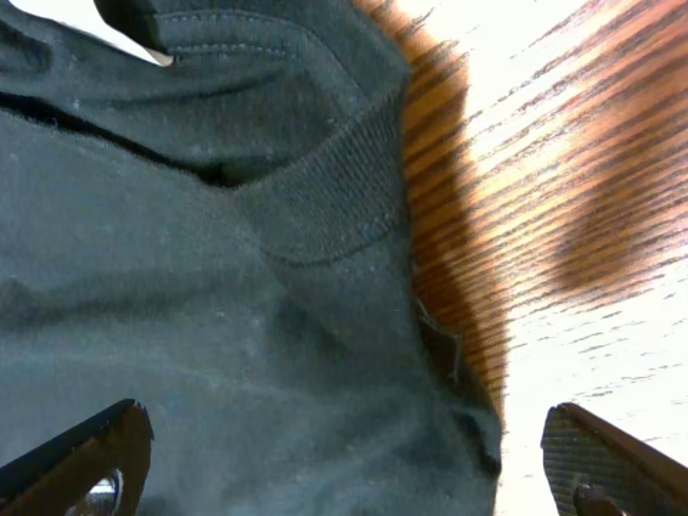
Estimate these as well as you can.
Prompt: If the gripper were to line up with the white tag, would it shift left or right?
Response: left

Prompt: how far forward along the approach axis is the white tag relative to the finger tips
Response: ~2.3 inches

